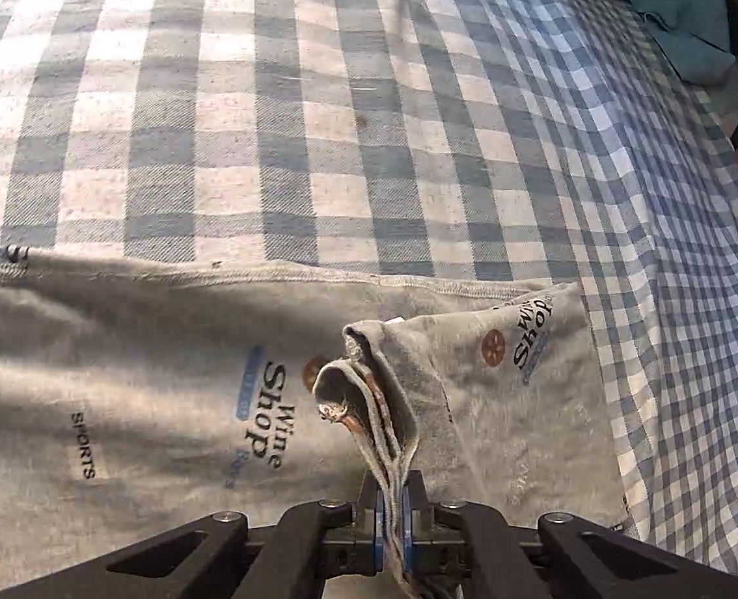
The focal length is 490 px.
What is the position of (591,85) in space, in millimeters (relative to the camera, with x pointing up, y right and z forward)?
(216, 211, 408)

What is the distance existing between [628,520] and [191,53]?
0.38 metres

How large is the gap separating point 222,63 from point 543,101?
0.27 meters

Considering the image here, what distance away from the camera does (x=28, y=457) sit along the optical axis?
0.469 ft

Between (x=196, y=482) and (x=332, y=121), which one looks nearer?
(x=196, y=482)

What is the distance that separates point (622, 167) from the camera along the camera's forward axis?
375 millimetres

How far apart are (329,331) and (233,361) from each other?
0.136 feet

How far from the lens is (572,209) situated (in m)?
0.34

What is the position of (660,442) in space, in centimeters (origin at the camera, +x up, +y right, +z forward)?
(-10.2, 22.1, 30.9)

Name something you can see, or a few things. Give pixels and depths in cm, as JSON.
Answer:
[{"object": "pants", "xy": [127, 387], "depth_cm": 16.5}, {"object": "checked bedsheet", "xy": [271, 114], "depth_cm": 25.0}]

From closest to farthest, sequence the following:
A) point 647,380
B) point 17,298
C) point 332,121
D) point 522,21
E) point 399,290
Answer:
point 17,298 → point 399,290 → point 332,121 → point 647,380 → point 522,21

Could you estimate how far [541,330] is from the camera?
0.23 metres

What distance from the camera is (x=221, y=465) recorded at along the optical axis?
172mm

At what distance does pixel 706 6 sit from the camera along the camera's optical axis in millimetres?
616

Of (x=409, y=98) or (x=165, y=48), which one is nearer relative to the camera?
(x=165, y=48)

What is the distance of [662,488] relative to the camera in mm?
297

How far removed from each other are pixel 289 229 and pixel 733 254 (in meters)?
0.53

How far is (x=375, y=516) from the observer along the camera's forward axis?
0.11 m
